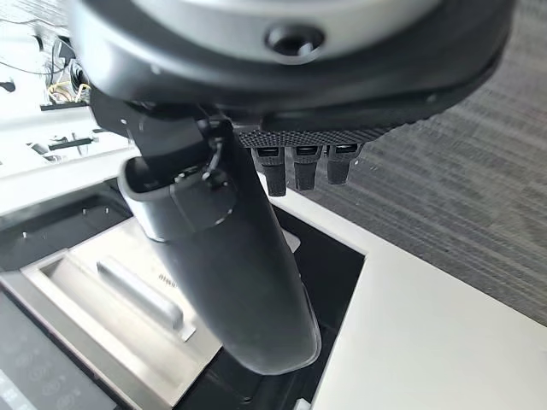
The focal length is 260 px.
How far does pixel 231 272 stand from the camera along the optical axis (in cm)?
7.0

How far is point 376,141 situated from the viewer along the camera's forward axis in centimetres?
61.9

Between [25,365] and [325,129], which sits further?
[25,365]

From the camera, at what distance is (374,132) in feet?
0.284

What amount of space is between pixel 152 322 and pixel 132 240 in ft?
0.515

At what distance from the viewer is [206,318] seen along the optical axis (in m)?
0.080

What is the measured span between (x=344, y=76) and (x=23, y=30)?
65.47 inches

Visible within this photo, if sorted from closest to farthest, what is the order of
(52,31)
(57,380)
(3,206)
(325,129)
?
1. (325,129)
2. (57,380)
3. (3,206)
4. (52,31)

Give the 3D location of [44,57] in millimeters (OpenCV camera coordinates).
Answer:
(-962, -658, 1060)

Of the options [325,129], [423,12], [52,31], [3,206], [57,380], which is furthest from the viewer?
[52,31]

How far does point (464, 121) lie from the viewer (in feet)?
1.732

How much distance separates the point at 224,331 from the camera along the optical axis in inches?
3.21

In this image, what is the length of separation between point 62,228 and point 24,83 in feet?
4.348

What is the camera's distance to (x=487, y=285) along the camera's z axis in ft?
2.056

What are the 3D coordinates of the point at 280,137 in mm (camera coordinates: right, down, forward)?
(2, -26, 85)

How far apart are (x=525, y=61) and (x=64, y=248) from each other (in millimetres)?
843

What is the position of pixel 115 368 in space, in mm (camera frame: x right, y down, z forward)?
(-185, 181, 302)

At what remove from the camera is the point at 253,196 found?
7.0 cm

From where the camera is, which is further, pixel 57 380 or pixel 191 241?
pixel 57 380

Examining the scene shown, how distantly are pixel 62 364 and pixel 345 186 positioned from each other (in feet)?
2.103

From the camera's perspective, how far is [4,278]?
0.338 m

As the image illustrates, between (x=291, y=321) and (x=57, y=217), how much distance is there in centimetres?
50.9

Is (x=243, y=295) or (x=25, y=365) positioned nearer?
(x=243, y=295)
